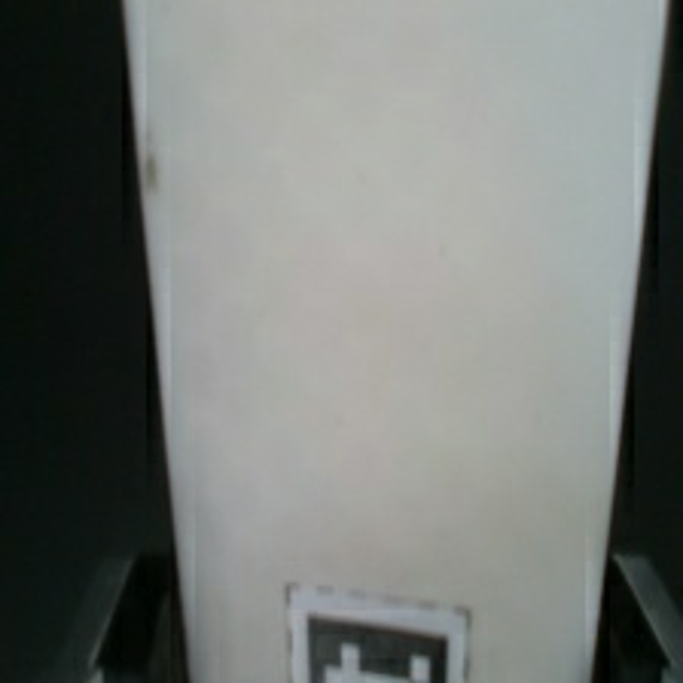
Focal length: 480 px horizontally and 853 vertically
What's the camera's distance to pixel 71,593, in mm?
263 millimeters.

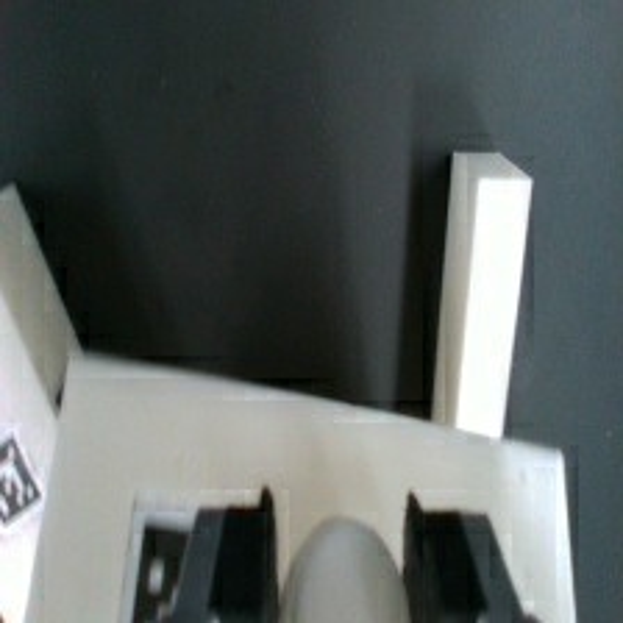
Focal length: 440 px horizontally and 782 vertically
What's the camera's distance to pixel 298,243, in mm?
199 millimeters.

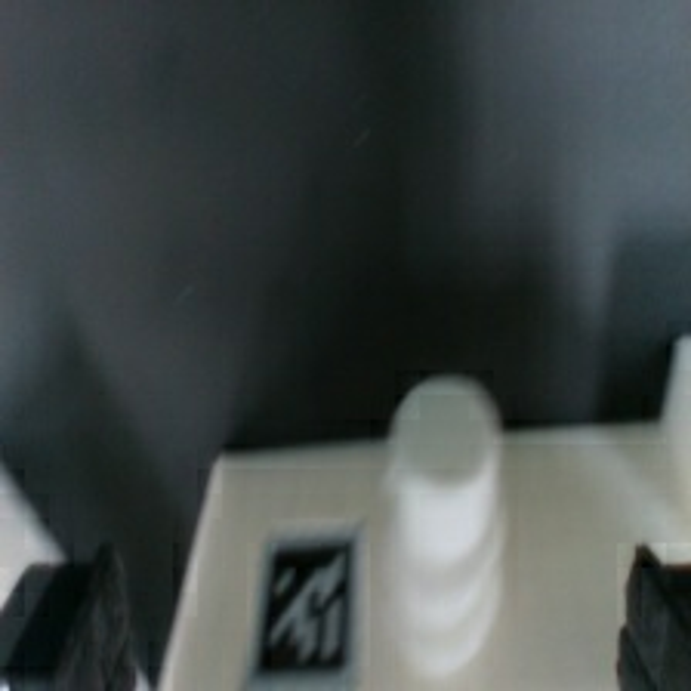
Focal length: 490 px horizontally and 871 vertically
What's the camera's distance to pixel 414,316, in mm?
123 millimeters.

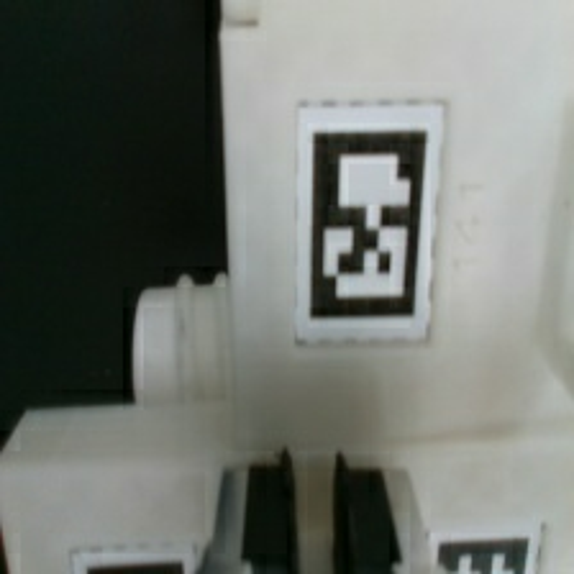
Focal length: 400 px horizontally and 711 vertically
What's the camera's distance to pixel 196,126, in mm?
123 millimeters.

